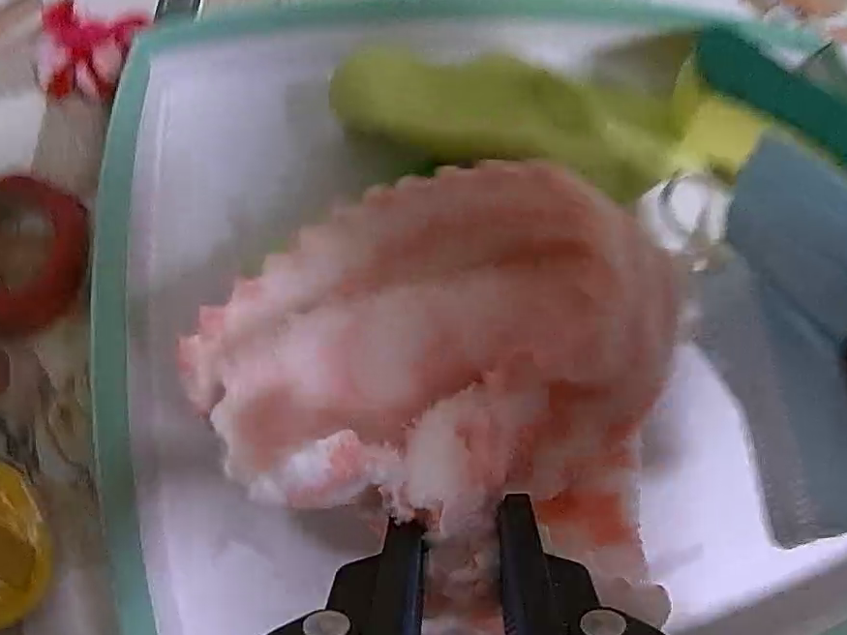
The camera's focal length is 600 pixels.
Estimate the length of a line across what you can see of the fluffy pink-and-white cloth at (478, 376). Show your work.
Real span ≈ 9.7 cm
Endpoints: (283, 249), (636, 478)
Apparent span = √((636 - 283)² + (478 - 249)²) = 421 px
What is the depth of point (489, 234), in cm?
12.2
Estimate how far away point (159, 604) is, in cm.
14.1
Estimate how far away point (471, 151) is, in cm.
13.9
